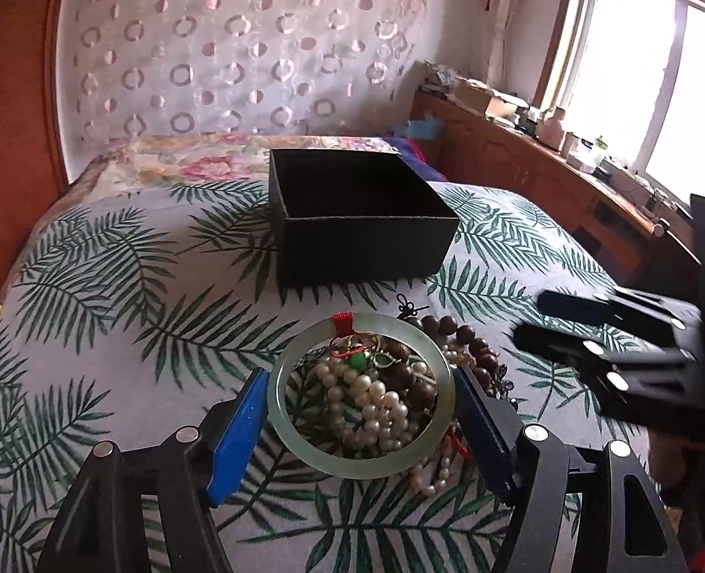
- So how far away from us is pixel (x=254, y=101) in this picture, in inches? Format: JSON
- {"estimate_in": 66.4}
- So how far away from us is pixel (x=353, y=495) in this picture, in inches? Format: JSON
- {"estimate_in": 5.0}
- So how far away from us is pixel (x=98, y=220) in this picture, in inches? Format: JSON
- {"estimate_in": 9.5}
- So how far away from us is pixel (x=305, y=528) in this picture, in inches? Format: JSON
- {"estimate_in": 4.3}
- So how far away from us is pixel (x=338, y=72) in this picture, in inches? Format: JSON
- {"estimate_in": 67.3}
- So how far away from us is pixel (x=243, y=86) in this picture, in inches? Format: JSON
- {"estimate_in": 62.5}
